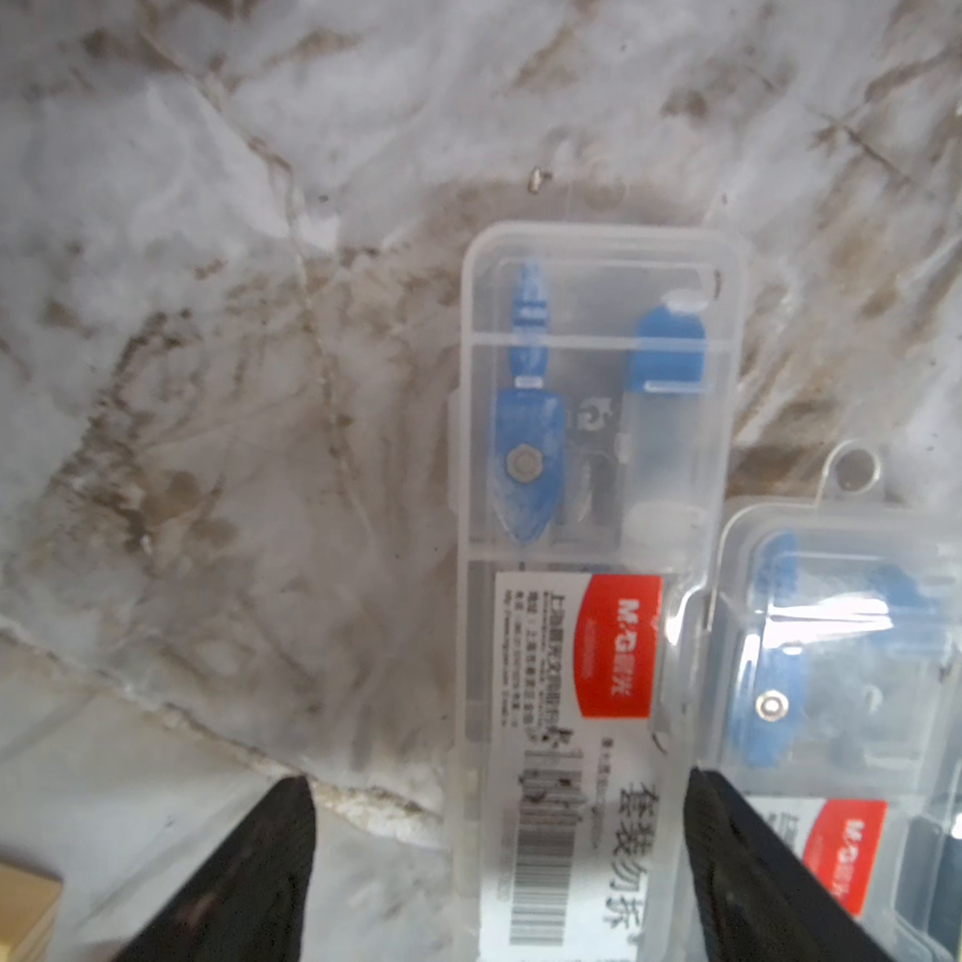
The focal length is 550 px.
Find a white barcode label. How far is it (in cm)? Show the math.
Location: (569, 807)
Edge pixels: (488, 766), (656, 768)
Span in the image = sqrt((656 - 488)^2 + (768 - 766)^2) = 168 px
Physical span: about 3.0 cm
Distance = focal length * physical span / span in the image = 550 * 3.0 / 168 = 9.8 cm
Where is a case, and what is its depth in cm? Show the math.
Location: (602, 314)
Edge pixels: (459, 587), (704, 604)
Span in the image = sqrt((704 - 459)^2 + (604 - 587)^2) = 246 px
Physical span: about 4.6 cm
Distance = focal length * physical span / span in the image = 550 * 4.6 / 246 = 10.3 cm
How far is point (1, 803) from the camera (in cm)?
11.3
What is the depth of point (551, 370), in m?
0.096
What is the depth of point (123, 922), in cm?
12.0
